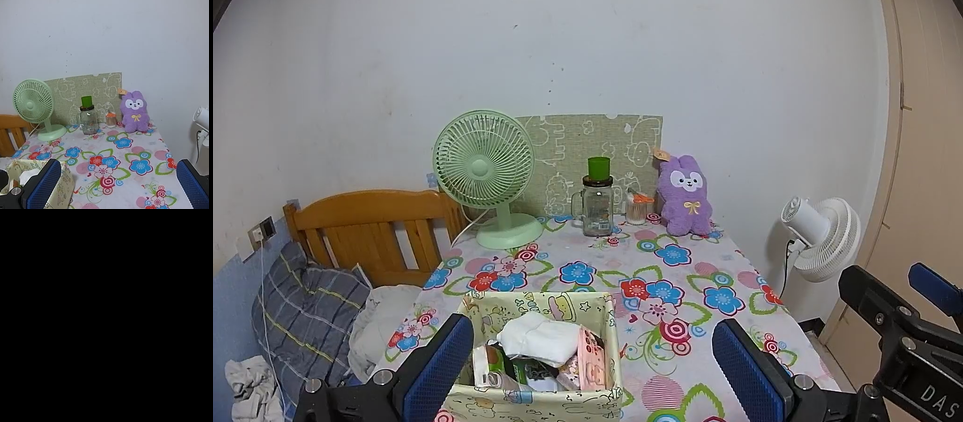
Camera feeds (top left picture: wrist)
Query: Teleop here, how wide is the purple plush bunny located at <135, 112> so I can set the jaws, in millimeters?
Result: 126 millimetres
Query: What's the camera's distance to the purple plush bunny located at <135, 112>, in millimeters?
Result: 698 millimetres
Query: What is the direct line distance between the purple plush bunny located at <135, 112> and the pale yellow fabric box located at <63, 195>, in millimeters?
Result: 502 millimetres
